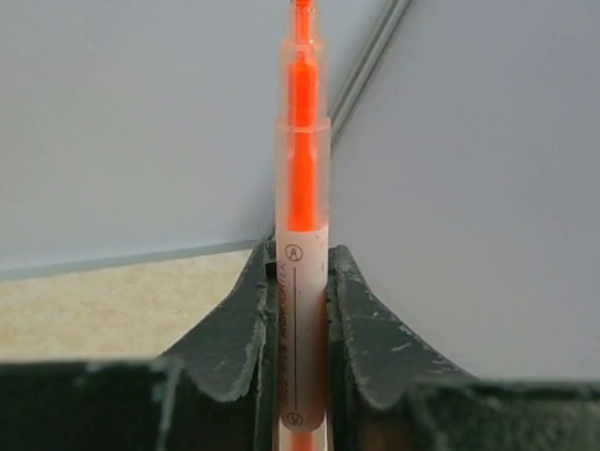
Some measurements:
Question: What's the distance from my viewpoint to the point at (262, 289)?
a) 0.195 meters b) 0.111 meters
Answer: b

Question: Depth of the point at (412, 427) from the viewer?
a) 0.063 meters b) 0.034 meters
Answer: b

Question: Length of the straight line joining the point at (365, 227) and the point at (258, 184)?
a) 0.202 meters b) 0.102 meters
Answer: a

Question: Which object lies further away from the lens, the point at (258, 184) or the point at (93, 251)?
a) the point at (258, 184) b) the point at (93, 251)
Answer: a

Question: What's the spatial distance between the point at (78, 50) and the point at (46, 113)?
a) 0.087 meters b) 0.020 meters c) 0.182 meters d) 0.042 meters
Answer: a

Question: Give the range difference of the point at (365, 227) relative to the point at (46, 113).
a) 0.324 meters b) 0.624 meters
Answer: a

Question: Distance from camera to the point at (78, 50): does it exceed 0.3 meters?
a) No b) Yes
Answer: b

